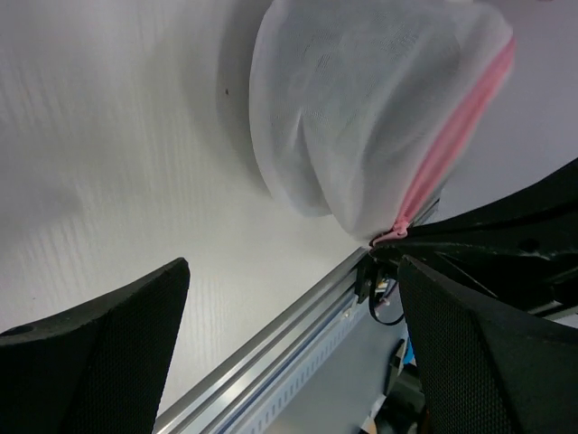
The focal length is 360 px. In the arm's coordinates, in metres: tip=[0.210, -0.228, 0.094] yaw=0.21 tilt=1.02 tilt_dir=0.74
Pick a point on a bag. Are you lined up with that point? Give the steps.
Bag: pixel (361, 108)
Where the gripper would land if it went straight down: (160, 213)
Gap right in the image ≈ 0.071 m
Gap up in the image ≈ 0.054 m
Image right, in the arm's axes = (cos(yaw), sin(yaw)) = (cos(0.21), sin(0.21)) = (0.978, 0.208)
Image up, in the arm's axes = (-sin(yaw), cos(yaw)) = (-0.208, 0.978)
Move = gap right × image right + gap up × image up = 0.071 × (0.978, 0.208) + 0.054 × (-0.208, 0.978) = (0.058, 0.068) m
Goal = tip + move = (0.210, -0.228) + (0.058, 0.068) = (0.268, -0.160) m
Distance to move = √(0.058² + 0.068²) = 0.089 m
Lined up (within 0.02 m)? 0.089 ≥ 0.02, so no
